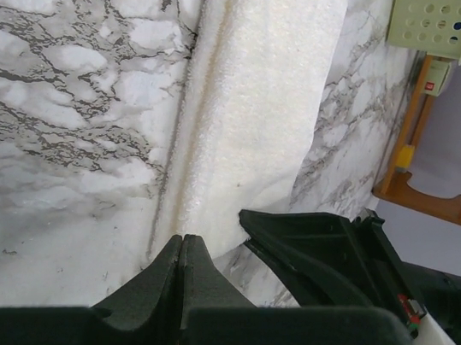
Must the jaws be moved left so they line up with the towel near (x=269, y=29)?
no
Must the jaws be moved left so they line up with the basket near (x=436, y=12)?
no
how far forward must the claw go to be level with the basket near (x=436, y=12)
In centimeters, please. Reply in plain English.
Roughly 31.8 centimetres.
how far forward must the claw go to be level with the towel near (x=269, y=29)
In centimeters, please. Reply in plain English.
13.6 centimetres forward.
